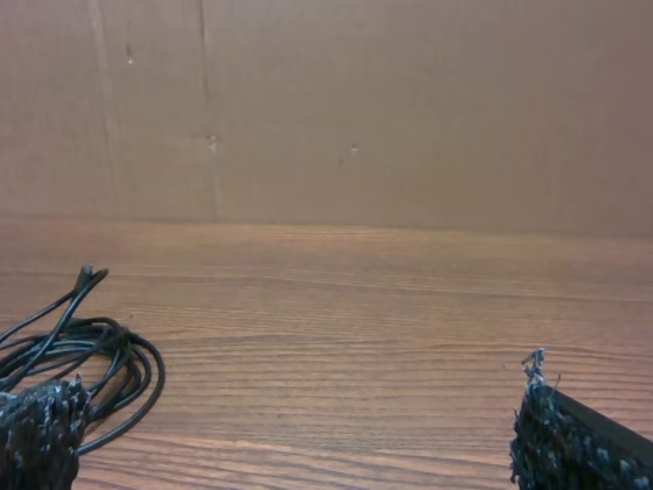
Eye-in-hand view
Depth of pixel x=630, y=313 from the viewer? 45.1 centimetres from the camera.
I need the actual distance from pixel x=46, y=123 to pixel x=630, y=33, not the on-screen one. The distance is about 74.0 centimetres.
How far is pixel x=336, y=219 from pixel x=267, y=340? My estimate is 27.2 centimetres.
